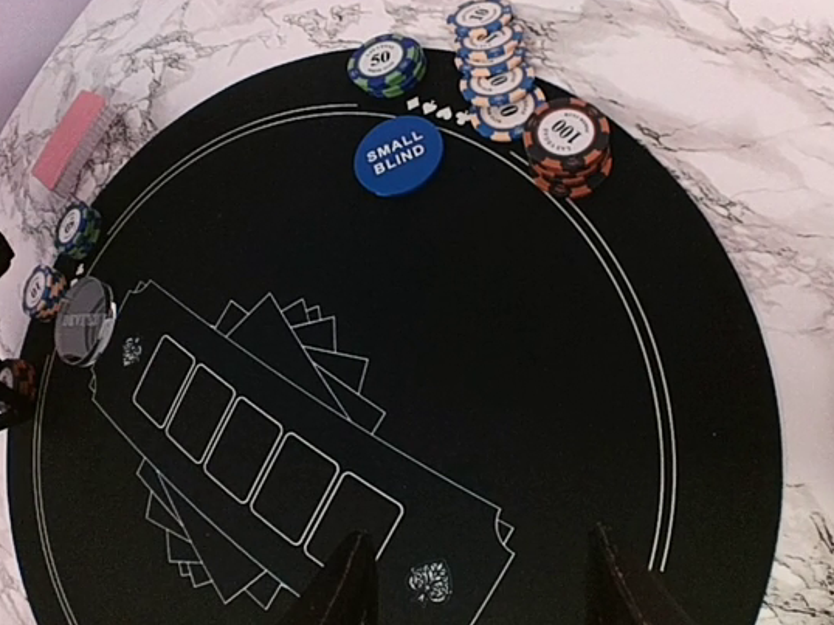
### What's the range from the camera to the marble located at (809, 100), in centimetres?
23.5

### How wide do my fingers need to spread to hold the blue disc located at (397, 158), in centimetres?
4.7

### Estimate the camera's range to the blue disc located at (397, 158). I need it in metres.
0.269

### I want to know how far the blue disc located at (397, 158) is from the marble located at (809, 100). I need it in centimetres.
22.4

